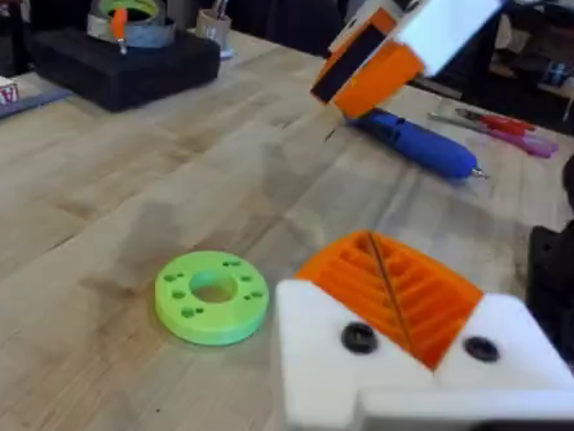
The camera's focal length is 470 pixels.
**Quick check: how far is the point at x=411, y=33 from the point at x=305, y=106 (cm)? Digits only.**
47.1

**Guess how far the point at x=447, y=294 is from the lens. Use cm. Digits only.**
14.0

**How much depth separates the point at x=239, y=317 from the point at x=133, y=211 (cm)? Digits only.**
11.1

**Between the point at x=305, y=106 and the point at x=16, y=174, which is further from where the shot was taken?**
point at x=305, y=106

